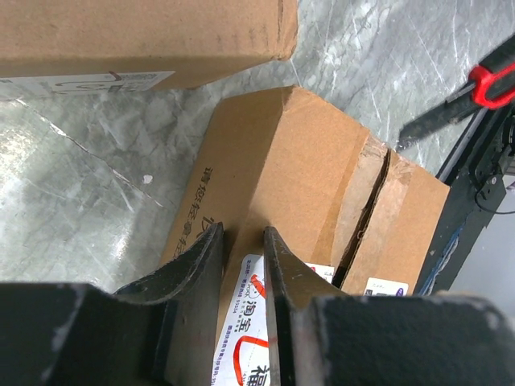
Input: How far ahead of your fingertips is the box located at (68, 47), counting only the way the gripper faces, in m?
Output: Approx. 0.005 metres
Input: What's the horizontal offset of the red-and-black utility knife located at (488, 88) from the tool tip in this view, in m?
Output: Right 0.119 metres
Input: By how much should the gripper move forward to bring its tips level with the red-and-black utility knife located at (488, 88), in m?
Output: Approx. 0.057 metres
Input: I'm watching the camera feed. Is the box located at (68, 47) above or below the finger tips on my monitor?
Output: Above
